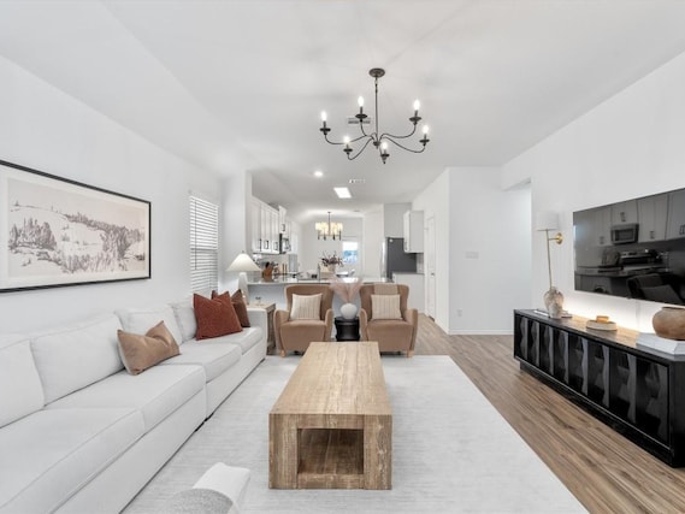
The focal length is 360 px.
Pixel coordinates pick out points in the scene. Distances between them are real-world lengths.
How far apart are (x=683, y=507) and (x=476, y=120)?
11.4 feet

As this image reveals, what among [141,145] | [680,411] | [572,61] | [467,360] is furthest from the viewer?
[467,360]

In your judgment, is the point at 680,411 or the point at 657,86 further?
the point at 657,86

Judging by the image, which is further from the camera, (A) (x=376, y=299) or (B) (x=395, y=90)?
(A) (x=376, y=299)

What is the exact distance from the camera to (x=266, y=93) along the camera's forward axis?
3.24 meters

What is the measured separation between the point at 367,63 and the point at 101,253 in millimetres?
2693

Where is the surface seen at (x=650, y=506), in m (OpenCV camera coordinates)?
(1.61, 1.30, 1.83)

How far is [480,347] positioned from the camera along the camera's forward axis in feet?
16.7

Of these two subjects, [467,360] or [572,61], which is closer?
[572,61]

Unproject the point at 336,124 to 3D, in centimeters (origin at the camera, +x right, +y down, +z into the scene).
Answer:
(-6, -145, 398)

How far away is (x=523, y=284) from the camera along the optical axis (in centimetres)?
578

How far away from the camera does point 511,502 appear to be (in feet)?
6.17

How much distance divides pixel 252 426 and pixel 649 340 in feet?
9.54

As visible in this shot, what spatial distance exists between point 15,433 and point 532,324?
4.16 meters

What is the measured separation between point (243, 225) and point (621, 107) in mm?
4941

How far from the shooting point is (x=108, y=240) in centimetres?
327

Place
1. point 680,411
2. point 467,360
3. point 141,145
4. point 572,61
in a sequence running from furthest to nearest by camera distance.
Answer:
point 467,360, point 141,145, point 572,61, point 680,411

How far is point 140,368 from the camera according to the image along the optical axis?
262 cm

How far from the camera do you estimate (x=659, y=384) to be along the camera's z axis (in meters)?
2.24

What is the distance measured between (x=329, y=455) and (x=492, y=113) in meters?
3.47

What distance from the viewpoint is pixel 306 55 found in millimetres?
2643

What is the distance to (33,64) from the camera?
7.85 feet

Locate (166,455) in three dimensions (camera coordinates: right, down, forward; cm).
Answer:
(-108, 122, 228)
